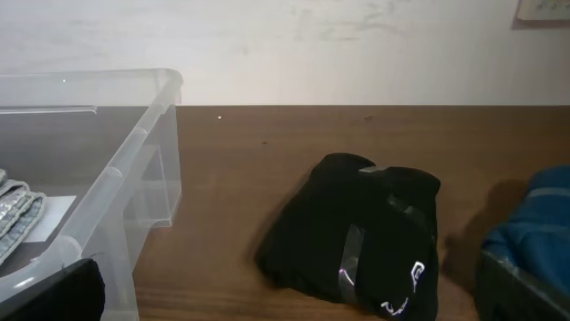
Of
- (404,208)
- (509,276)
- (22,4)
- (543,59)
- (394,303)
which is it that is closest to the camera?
(509,276)

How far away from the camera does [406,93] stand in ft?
2.049

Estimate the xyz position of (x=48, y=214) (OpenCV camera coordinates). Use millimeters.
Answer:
(-250, 57, 369)

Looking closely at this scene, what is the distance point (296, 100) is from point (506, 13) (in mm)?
354

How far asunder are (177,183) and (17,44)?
446 millimetres

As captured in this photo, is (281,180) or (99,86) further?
(281,180)

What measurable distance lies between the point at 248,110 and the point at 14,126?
1.112ft

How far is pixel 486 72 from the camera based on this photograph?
0.605m

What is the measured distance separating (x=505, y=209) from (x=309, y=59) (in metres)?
0.356

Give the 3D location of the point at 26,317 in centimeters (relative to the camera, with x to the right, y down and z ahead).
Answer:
(-4.8, 2.9, 6.5)

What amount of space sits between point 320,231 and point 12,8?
609mm

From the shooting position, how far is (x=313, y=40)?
1.884ft

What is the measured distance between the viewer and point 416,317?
0.850ft

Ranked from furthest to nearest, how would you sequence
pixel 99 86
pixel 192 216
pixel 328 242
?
pixel 192 216 → pixel 99 86 → pixel 328 242

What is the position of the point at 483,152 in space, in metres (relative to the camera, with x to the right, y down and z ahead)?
(0.269, -0.012, 0.495)

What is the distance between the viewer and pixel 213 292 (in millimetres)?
299

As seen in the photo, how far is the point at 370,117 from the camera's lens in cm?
58.7

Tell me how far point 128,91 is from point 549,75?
2.161ft

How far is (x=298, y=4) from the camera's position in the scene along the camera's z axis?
546 millimetres

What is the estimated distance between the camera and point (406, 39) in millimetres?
575

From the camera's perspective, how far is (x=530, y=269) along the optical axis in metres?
0.252

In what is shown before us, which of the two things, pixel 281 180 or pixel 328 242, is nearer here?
pixel 328 242

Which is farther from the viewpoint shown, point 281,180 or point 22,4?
point 22,4
